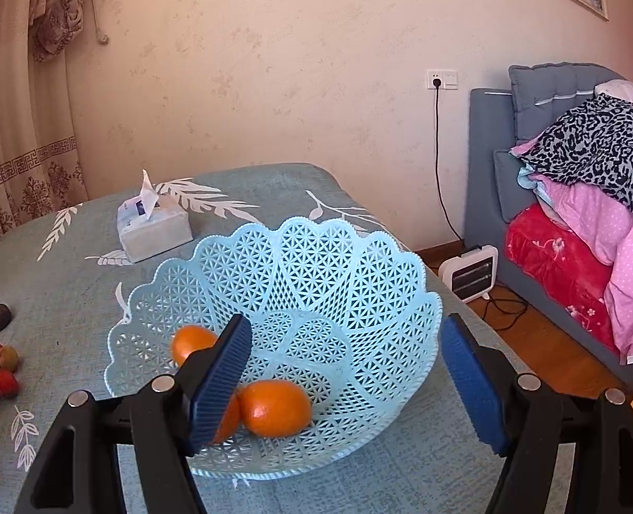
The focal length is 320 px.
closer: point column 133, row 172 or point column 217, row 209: point column 217, row 209
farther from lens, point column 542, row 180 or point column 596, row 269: point column 542, row 180
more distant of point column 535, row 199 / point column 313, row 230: point column 535, row 199
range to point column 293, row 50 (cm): 100.2
